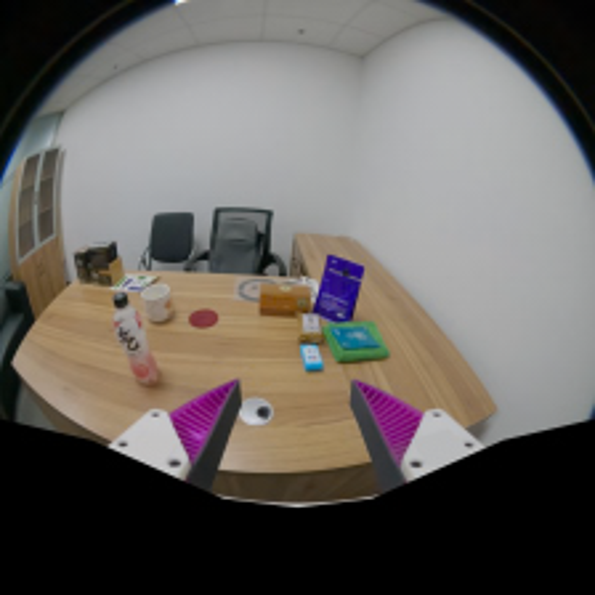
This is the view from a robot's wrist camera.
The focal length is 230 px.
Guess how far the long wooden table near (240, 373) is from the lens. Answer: 49 centimetres
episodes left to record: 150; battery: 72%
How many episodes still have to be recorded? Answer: 150 episodes
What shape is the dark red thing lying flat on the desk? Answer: It is round, like a flat disc.
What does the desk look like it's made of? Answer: The desk looks like it's made of light-coloured wood.
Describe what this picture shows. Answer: A fisheye view past two gripper jaws shows an office desk with a bottle, a mug, a purple pouch and other small items on it, with two dark chairs behind it and plain white walls.
